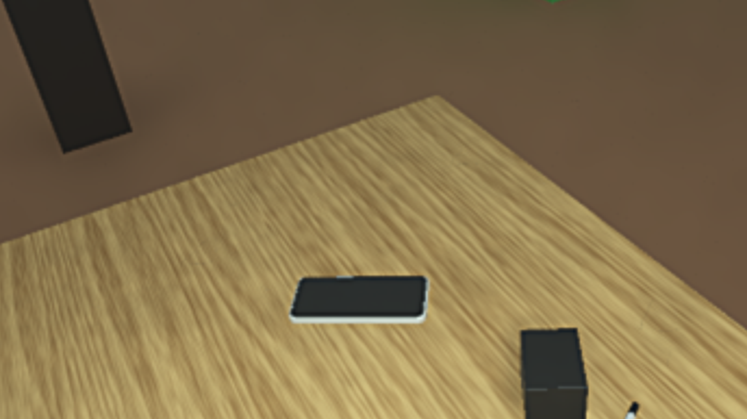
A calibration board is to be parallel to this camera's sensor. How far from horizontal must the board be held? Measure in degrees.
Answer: Roughly 55 deg
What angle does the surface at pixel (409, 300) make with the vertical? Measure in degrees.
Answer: Roughly 90 deg
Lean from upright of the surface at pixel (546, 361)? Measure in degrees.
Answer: Roughly 90 deg
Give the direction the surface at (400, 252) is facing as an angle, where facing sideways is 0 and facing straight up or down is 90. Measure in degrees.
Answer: Roughly 90 deg
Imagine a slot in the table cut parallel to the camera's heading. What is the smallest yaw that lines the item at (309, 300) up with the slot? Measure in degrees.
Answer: Roughly 79 deg
